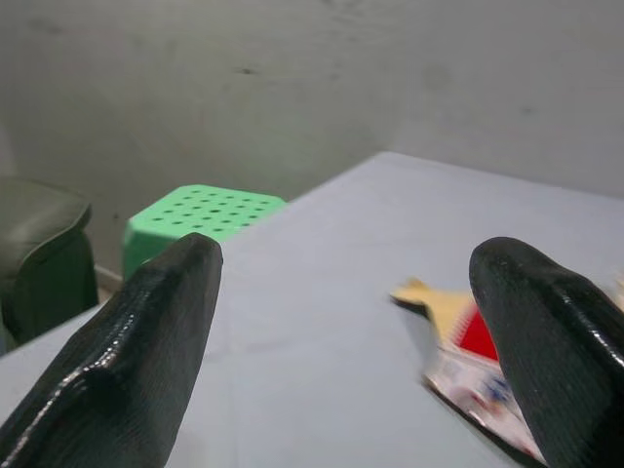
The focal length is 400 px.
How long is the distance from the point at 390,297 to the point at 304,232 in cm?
13.3

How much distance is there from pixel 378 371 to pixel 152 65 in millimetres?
986

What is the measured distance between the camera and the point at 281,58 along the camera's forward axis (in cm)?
85.2

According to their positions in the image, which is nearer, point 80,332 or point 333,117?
point 80,332

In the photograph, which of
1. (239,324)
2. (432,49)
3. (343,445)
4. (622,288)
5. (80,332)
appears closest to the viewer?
(80,332)

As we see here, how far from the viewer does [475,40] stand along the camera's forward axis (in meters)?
0.804

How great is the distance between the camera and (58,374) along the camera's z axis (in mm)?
56

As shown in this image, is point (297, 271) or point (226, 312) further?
point (297, 271)

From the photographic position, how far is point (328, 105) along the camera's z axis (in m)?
0.852

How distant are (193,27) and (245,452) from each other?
3.077 feet

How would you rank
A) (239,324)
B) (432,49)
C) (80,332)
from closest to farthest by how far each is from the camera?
(80,332) → (239,324) → (432,49)

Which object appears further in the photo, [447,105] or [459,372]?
[447,105]

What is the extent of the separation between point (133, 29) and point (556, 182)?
1.040m

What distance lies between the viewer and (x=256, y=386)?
0.217m

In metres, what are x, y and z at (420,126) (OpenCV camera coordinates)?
(0.230, -0.212, 0.832)

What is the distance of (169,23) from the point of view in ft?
3.012

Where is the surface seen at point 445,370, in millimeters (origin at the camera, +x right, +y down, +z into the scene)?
(78, 84, 229)

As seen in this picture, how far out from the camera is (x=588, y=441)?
62mm

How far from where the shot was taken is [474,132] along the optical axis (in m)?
0.831

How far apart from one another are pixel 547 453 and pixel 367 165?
71.3 cm

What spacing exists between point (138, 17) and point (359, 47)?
0.544 m

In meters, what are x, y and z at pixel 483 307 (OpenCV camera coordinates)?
(0.043, 0.020, 0.097)

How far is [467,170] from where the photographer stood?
83.4 centimetres
